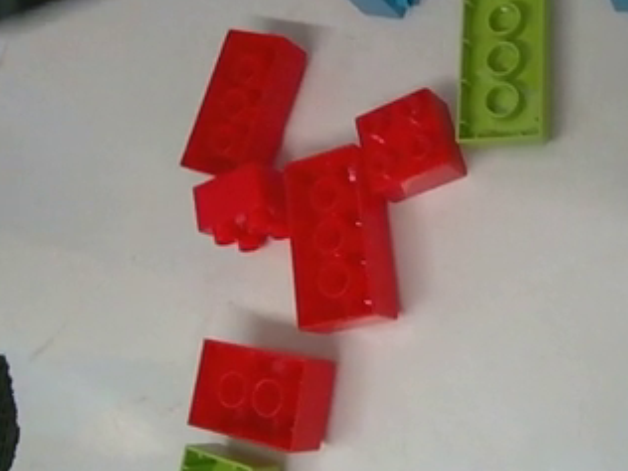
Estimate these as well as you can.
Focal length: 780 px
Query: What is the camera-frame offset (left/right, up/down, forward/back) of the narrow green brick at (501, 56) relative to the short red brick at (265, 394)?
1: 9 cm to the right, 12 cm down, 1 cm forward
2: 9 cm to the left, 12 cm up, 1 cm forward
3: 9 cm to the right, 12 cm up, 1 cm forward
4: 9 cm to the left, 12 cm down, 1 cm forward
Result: 3
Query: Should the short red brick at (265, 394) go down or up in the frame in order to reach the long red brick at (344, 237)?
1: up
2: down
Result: 1
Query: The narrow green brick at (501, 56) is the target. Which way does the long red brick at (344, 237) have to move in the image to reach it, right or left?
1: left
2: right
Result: 2
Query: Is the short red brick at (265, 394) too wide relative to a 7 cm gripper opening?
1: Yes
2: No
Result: 2
